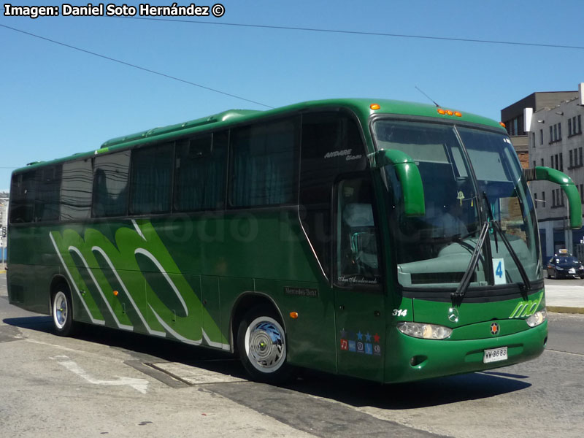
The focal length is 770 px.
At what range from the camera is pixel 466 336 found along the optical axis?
7.89 metres

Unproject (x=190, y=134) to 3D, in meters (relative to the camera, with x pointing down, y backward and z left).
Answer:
(-1.22, -11.07, 1.46)

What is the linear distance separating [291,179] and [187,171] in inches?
101

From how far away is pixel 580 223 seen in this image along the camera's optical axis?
831 centimetres

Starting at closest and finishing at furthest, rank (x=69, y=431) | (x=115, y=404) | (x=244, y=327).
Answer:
(x=69, y=431)
(x=115, y=404)
(x=244, y=327)

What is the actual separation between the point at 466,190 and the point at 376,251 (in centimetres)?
120

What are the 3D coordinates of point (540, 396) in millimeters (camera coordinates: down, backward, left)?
(1958, -8477, -2749)

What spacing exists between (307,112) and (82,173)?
21.5ft

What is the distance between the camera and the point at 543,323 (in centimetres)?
872

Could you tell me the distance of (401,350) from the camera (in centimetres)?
758

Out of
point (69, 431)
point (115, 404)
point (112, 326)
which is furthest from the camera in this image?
point (112, 326)

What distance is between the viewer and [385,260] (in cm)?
769

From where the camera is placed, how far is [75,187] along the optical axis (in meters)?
14.2

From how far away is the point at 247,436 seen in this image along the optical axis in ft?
21.6

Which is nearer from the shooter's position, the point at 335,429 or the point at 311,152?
the point at 335,429

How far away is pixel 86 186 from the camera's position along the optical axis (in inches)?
544

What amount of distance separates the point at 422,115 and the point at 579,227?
6.84 ft

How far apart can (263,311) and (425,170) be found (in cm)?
289

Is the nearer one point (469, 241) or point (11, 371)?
point (469, 241)

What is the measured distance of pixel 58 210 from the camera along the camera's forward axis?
14.8 meters

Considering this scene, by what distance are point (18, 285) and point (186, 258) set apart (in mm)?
7307

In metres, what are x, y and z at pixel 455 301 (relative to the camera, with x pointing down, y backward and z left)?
(0.83, -7.77, -1.66)

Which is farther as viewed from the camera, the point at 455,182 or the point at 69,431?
the point at 455,182
